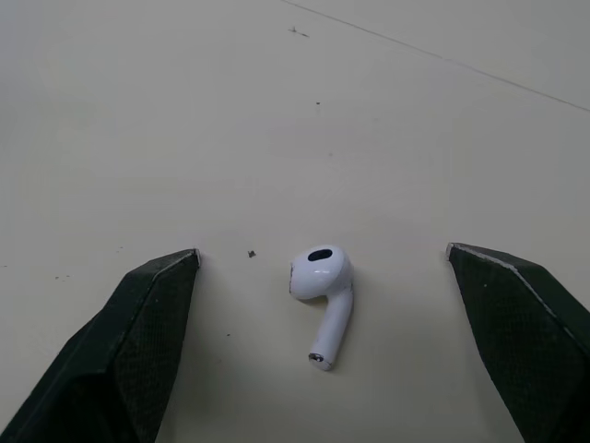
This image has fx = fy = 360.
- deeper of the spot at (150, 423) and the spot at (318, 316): the spot at (318, 316)
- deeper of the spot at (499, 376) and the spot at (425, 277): the spot at (425, 277)
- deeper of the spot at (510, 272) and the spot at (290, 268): the spot at (290, 268)
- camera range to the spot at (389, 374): 0.090 m
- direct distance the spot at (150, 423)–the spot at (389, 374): 0.056 m
